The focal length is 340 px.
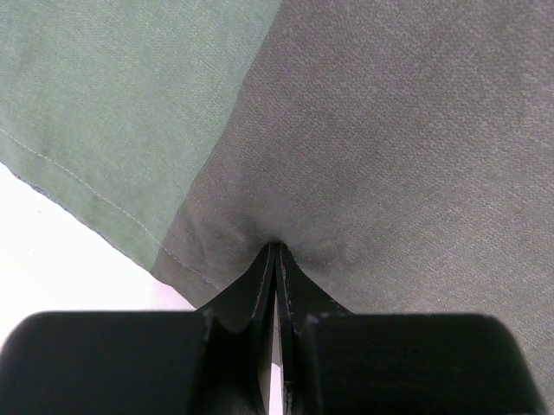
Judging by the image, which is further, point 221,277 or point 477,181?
point 221,277

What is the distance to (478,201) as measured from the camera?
10.6cm

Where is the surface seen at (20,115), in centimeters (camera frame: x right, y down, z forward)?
(-11.9, -4.5, 15.5)

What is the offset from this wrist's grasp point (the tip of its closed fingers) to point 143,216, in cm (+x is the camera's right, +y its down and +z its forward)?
(-6.3, -1.5, 1.3)

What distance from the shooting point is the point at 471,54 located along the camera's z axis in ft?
0.296

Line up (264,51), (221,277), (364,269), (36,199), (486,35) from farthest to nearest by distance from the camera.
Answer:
(36,199) → (221,277) → (364,269) → (264,51) → (486,35)

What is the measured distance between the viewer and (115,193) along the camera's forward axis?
0.524 ft

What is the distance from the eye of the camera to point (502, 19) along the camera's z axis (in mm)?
85

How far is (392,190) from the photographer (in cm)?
11.4

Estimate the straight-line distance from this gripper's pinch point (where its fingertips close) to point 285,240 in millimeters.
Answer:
13

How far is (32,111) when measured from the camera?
5.98 inches

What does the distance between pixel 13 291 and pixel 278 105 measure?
24.7cm

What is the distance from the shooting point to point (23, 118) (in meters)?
0.155

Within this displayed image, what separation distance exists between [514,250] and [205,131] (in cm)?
11.4

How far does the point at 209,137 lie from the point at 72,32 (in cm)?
6.7

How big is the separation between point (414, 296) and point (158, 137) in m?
0.119

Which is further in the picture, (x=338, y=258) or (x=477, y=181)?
(x=338, y=258)

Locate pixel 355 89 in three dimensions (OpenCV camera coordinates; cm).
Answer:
(2.3, -3.8, 10.3)

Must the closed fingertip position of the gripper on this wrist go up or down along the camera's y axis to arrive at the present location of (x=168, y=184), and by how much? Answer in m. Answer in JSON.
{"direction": "up", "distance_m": 0.029}

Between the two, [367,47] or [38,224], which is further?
[38,224]

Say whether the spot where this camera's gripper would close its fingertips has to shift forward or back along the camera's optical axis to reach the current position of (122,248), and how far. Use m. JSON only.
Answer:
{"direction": "forward", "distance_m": 0.030}

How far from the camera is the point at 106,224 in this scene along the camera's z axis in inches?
6.87

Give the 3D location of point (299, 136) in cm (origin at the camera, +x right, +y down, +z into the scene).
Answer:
(0.7, -2.6, 11.6)

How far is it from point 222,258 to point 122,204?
56 mm

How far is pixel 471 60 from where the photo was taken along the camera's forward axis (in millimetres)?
91

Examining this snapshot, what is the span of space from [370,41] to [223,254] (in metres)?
0.102

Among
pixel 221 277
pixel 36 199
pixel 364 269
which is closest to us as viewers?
pixel 364 269
